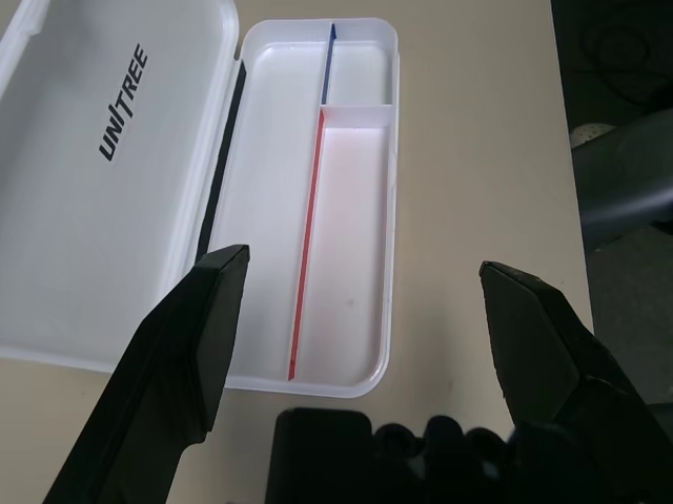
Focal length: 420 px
Which has more distance from the camera: the point at (19, 338) or the point at (624, 331)?
the point at (624, 331)
Which of the point at (509, 161) or the point at (502, 333) is the shorter distance from the camera?
the point at (502, 333)
How far into the scene is the point at (456, 59), counting from the camera in meters? Round it.
approximately 0.22 m
Estimate the real-world distance between the point at (386, 290) and the point at (509, 161). (Unit: meters) Round it.
approximately 0.09 m
Camera distance of the point at (140, 272) in meters? Round it.
approximately 0.16 m
i need the depth for the point at (386, 290)
(Unit: meters) Round it.
approximately 0.18 m
